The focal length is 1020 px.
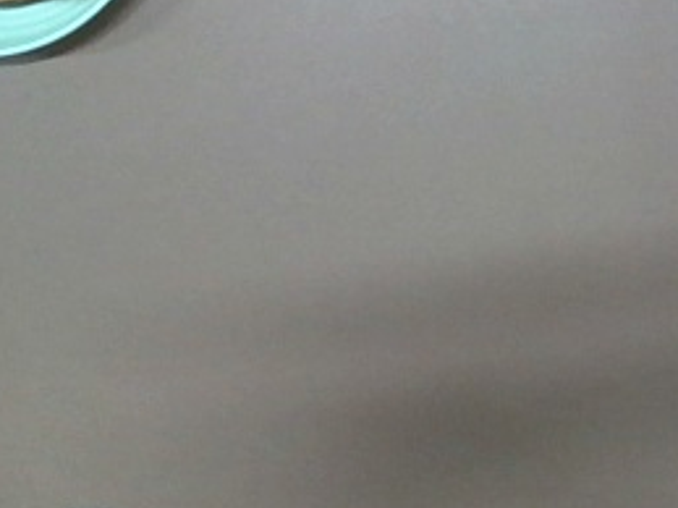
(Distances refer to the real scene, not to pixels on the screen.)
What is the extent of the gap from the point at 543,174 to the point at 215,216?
0.180 meters

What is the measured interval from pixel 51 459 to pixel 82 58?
0.228 meters

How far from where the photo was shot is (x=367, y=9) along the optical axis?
0.534 metres

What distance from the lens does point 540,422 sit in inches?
22.14

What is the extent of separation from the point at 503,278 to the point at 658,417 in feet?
0.377

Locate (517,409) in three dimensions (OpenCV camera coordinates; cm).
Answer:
(9.9, 8.5, 56.3)

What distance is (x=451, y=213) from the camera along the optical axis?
1.798 ft

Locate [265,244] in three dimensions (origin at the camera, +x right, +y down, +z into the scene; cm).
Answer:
(-3.8, -0.6, 56.9)

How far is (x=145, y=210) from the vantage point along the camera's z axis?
1.892 feet

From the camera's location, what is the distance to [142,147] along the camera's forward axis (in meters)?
0.570

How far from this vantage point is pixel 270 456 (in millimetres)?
593

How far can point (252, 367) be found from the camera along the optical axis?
1.917 ft

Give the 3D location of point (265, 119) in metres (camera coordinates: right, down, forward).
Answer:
(-0.038, -0.074, 0.555)

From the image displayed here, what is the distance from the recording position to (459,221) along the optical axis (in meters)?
0.548

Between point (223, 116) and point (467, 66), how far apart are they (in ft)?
0.442

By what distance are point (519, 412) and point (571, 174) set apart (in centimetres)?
13.5

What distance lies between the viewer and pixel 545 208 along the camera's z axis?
53.9 centimetres
